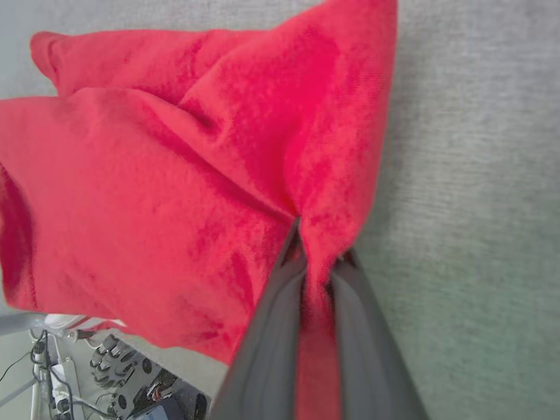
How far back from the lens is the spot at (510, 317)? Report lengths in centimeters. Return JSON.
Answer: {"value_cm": 8.7}
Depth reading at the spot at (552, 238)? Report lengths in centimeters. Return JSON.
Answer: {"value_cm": 8.0}
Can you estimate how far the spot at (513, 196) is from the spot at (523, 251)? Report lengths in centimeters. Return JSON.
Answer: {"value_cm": 1.9}
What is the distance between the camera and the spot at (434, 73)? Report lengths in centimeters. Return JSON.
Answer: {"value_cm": 9.5}
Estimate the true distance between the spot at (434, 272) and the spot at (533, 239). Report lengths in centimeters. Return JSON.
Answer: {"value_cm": 3.3}
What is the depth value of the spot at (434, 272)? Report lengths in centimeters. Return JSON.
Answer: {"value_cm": 9.9}
